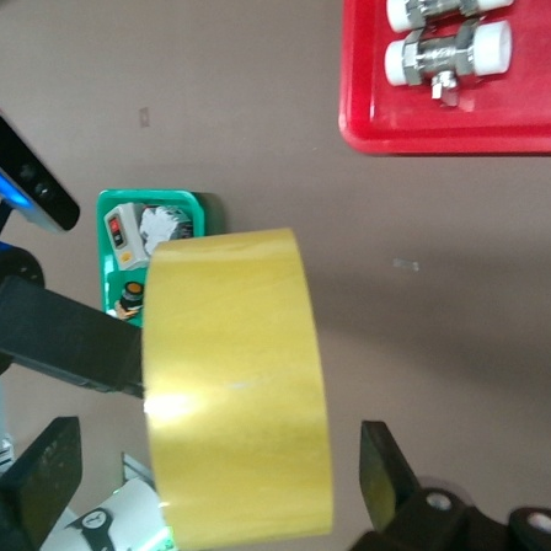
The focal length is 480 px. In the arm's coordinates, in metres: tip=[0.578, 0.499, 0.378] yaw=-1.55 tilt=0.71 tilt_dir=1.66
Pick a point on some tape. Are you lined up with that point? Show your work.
Tape: pixel (235, 408)
Going straight down, the gripper lands at: (502, 268)
Gap right in the picture ≈ 0.022 m (as if seen from straight overhead; perspective puts the point's pixel left of the landing spot)
Gap up in the picture ≈ 0.023 m (as if seen from straight overhead; perspective puts the point's pixel below the landing spot)
Picture right, in the arm's axes = (cos(yaw), sin(yaw)) = (cos(-1.55), sin(-1.55)) = (0.021, -1.000)
Picture up, in the arm's axes = (-sin(yaw), cos(yaw)) = (1.000, 0.021)
Move = gap right × picture right + gap up × picture up = 0.022 × (0.021, -1.000) + 0.023 × (1.000, 0.021) = (0.023, -0.022) m
Target = tip + move = (0.578, 0.499) + (0.023, -0.022) = (0.601, 0.477) m
Length of the move = √(0.023² + (-0.022)²) = 0.032 m
Lined up (within 0.02 m)? 0.032 ≥ 0.02, so no
